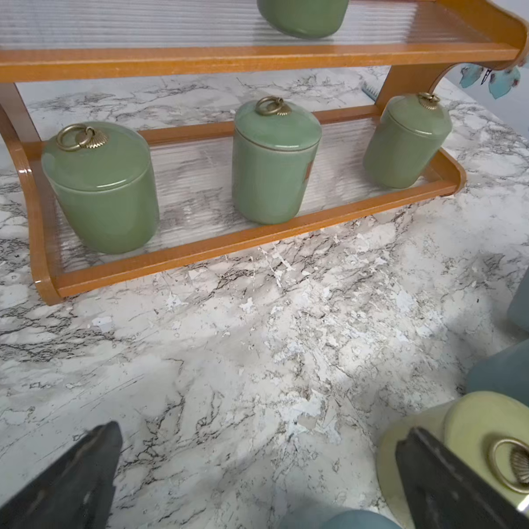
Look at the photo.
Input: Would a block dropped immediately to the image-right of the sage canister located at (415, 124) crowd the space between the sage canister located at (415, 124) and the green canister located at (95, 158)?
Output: no
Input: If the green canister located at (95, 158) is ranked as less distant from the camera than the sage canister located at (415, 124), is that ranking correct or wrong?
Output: correct
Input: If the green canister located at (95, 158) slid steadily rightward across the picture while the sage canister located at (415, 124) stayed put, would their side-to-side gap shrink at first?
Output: yes
